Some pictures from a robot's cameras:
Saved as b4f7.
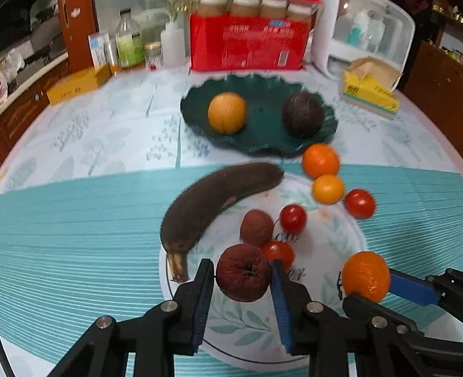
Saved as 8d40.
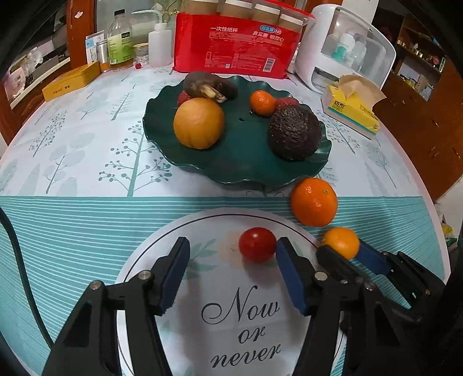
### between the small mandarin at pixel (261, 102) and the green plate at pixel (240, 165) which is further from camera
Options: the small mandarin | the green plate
the small mandarin

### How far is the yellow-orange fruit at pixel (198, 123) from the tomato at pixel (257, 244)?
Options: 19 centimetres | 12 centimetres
12 centimetres

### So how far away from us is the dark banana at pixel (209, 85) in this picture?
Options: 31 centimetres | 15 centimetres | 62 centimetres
15 centimetres

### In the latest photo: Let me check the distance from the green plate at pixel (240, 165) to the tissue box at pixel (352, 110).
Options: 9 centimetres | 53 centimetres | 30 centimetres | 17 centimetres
30 centimetres

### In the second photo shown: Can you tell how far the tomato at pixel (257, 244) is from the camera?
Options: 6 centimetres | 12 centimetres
12 centimetres

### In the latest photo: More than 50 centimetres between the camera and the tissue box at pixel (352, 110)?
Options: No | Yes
No

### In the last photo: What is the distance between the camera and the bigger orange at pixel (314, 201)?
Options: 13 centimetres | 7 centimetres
13 centimetres

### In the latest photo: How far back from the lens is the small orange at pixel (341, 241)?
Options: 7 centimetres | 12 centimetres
12 centimetres

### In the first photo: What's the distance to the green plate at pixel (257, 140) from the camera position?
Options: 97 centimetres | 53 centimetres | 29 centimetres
29 centimetres

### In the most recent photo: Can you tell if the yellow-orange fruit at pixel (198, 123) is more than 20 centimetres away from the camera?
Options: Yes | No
No

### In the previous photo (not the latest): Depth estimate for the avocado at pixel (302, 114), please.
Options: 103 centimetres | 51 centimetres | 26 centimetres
26 centimetres

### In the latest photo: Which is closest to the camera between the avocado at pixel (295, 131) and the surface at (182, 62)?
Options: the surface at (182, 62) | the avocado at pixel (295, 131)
the avocado at pixel (295, 131)

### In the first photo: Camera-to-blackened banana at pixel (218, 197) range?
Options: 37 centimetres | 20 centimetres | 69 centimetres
20 centimetres

